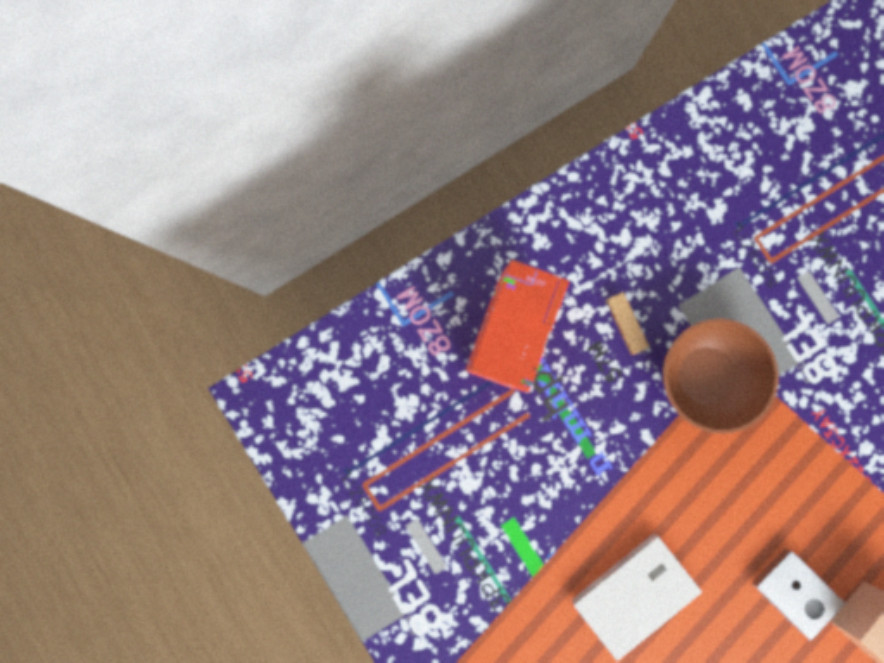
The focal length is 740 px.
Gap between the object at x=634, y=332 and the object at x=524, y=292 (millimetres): 51
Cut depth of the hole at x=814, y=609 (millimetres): 8
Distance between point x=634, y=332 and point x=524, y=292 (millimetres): 155
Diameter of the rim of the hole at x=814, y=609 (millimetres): 17
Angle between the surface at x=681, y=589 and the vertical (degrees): 90
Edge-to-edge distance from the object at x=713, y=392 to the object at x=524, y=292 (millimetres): 104
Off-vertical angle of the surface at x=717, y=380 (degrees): 90
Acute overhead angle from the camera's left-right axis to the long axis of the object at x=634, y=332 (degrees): 65
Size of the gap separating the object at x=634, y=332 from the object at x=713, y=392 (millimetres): 18
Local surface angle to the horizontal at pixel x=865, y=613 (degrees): 90
